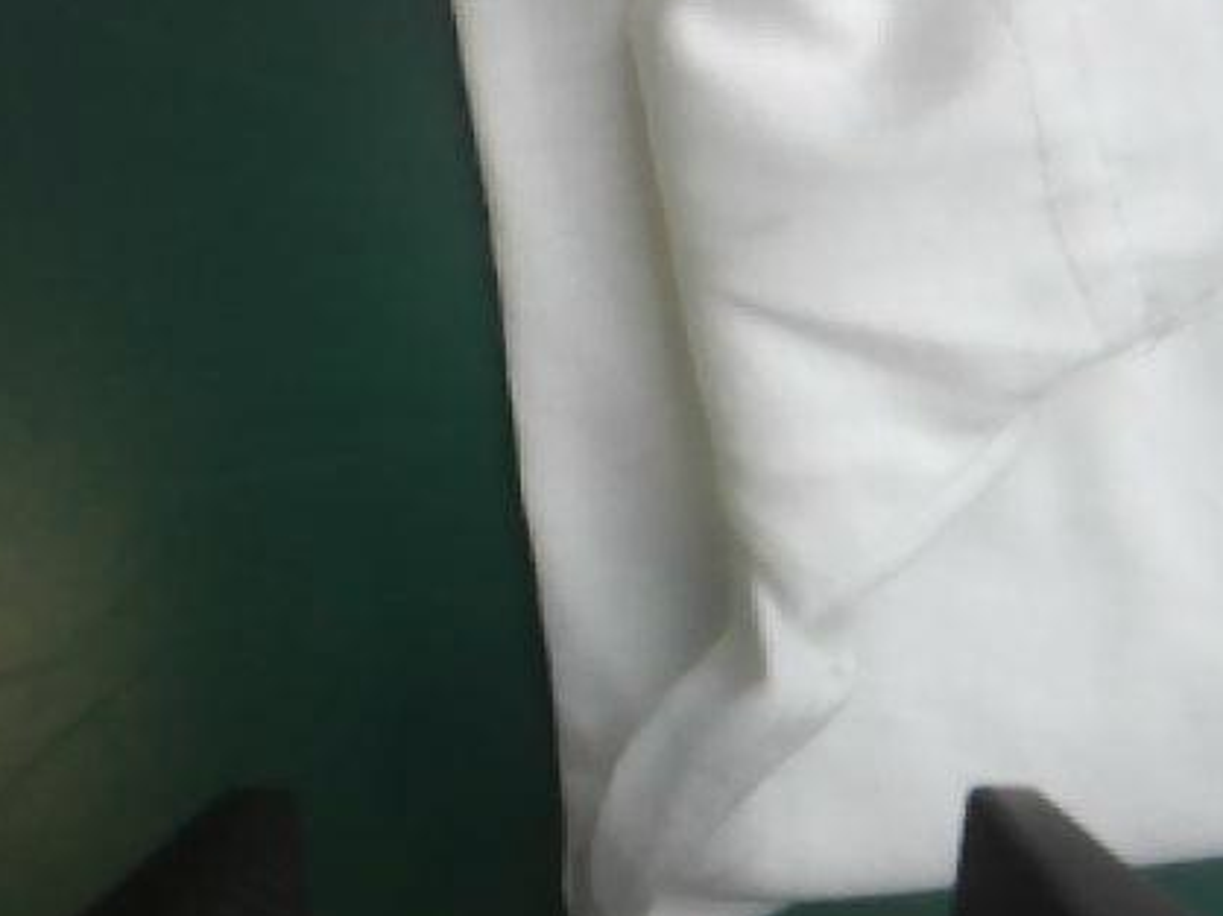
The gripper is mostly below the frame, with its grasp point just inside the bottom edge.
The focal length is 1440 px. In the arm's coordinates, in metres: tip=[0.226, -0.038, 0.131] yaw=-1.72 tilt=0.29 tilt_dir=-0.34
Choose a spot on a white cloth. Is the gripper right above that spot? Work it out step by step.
White cloth: pixel (1040, 282)
Where the gripper would land: (616, 736)
Offset right in the picture ≈ 0.044 m
Offset up in the picture ≈ 0.051 m
Picture right, in the arm's axes = (cos(yaw), sin(yaw)) = (cos(-1.72), sin(-1.72)) = (-0.149, -0.989)
Picture up, in the arm's axes = (-sin(yaw), cos(yaw)) = (0.989, -0.149)
Move = offset right × picture right + offset up × picture up = 0.044 × (-0.149, -0.989) + 0.051 × (0.989, -0.149) = (0.044, -0.051) m
Goal = tip + move = (0.226, -0.038) + (0.044, -0.051) = (0.270, -0.089) m
Distance to move = √(0.044² + (-0.051)²) = 0.067 m
Lined up (within 0.02 m)? 0.067 ≥ 0.02, so no
